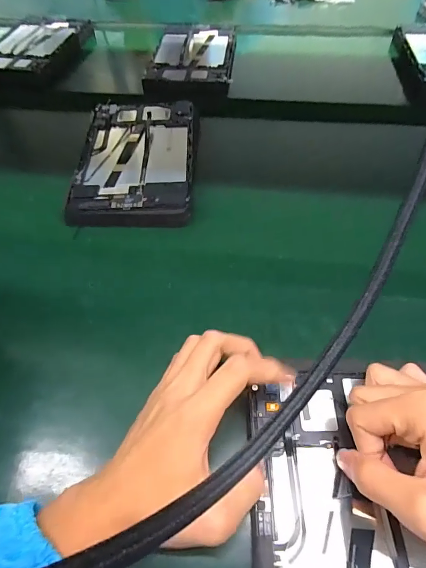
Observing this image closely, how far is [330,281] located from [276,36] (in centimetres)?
65.0

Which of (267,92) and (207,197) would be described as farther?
(267,92)

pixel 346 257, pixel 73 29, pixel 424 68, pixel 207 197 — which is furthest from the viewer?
pixel 73 29

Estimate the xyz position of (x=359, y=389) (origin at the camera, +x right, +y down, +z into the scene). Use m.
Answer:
(0.109, 0.079, 0.273)

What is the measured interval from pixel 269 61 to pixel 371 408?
80.2 cm

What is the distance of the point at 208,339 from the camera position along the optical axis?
0.275 metres

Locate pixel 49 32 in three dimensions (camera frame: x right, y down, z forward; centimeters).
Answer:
(-33.2, -51.1, 74.9)

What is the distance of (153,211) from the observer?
0.440 metres

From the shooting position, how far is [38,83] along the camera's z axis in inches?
25.55

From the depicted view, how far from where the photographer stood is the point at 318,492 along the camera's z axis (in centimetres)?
25.9

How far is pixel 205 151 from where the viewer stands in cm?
61.2

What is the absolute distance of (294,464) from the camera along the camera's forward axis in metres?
0.269

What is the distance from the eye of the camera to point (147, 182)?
466mm

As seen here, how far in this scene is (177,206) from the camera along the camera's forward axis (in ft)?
1.448

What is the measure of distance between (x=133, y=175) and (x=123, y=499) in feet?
1.225

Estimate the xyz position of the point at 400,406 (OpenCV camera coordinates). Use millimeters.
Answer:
(119, 78, 234)

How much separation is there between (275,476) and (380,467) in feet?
0.243

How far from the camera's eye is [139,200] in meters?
0.445

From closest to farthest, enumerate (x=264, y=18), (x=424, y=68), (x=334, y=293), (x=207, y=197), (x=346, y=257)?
(x=334, y=293), (x=346, y=257), (x=207, y=197), (x=424, y=68), (x=264, y=18)

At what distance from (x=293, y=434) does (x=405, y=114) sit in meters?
0.622

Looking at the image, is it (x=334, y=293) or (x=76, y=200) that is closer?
(x=334, y=293)

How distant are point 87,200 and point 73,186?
0.119ft

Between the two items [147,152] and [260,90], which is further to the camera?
[260,90]
